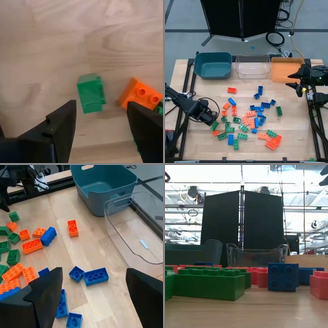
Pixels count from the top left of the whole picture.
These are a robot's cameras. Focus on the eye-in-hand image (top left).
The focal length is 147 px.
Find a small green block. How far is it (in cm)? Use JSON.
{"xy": [90, 92], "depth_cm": 14.1}
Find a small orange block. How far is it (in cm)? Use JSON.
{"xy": [140, 93], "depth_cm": 15.7}
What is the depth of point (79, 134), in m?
0.191
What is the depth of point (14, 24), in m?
0.154
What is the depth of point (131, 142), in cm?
19.3
